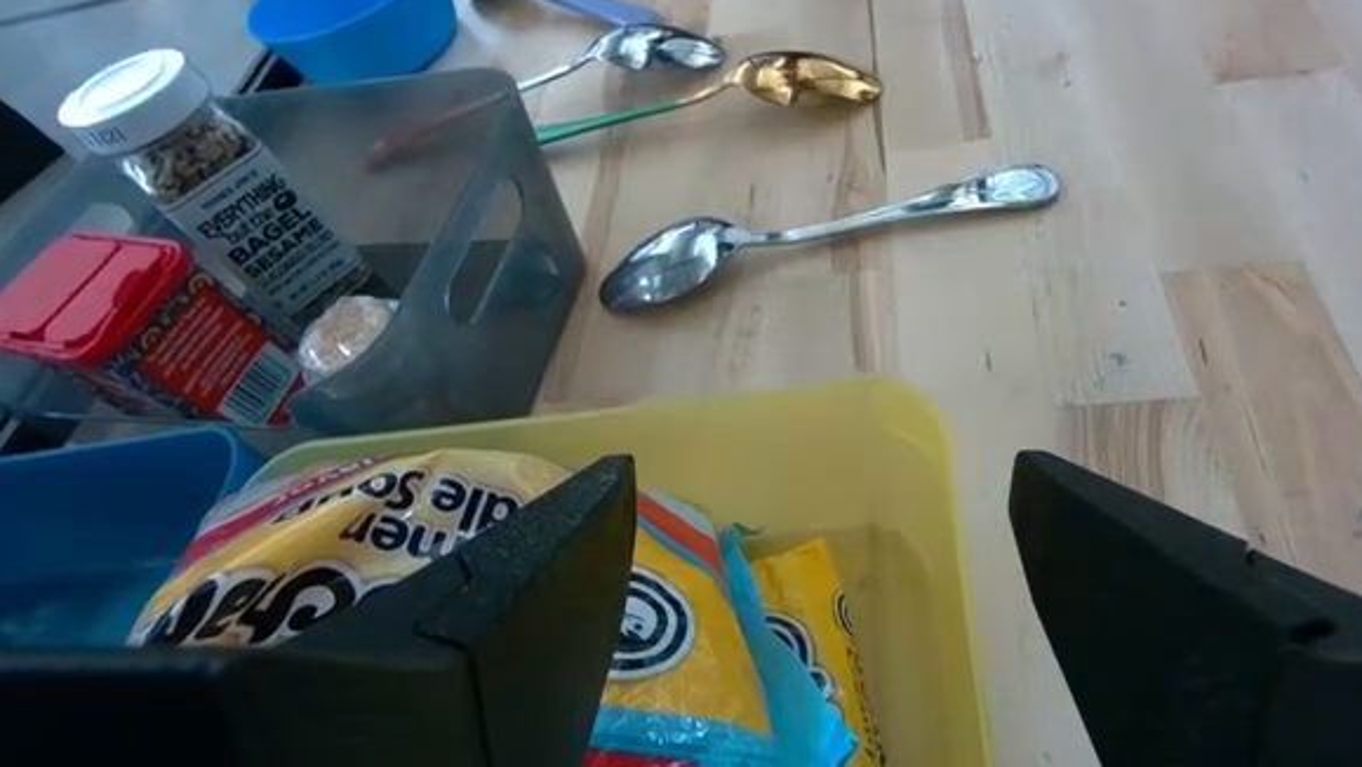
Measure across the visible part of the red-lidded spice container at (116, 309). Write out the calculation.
Actual span ~ 5.5 cm
Opposite edges: (144, 411), (159, 240)
Span in the image = sqrt((159 - 144)**2 + (411 - 240)**2) = 172 px
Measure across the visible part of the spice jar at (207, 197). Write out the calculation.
Actual span ~ 3.7 cm
Opposite edges: (180, 227), (258, 142)
Span in the image = sqrt((258 - 180)**2 + (227 - 142)**2) = 115 px
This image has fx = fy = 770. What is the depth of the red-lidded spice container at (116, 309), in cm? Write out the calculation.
Depth = focal length * actual span / span in the image = 770 * 5.5 / 172 = 24.6 cm
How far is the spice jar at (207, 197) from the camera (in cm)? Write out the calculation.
Depth = focal length * actual span / span in the image = 770 * 3.7 / 115 = 24.8 cm
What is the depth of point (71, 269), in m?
0.25
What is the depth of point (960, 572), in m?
0.17
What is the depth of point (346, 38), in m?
0.41
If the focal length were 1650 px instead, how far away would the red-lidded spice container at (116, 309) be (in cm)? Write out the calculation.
Depth = focal length * actual span / span in the image = 1650 * 5.5 / 172 = 52.8 cm
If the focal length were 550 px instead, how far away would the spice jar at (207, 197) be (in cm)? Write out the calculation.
Depth = focal length * actual span / span in the image = 550 * 3.7 / 115 = 17.7 cm
